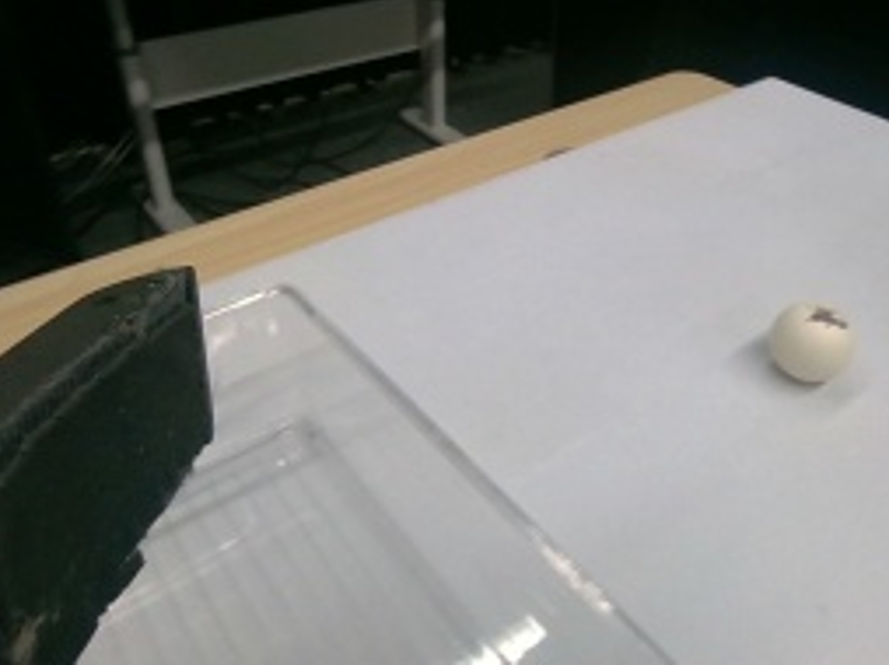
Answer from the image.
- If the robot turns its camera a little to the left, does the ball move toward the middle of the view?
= no
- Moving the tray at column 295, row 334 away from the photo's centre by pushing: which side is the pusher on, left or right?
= right
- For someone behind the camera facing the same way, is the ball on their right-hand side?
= yes
